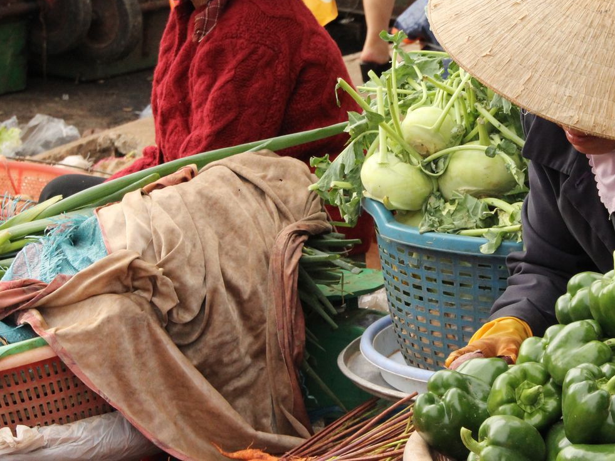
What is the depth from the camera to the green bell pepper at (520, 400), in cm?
257.4
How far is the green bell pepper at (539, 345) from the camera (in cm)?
263.7
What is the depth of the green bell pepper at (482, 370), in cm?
266.9
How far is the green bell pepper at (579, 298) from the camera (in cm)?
267.0
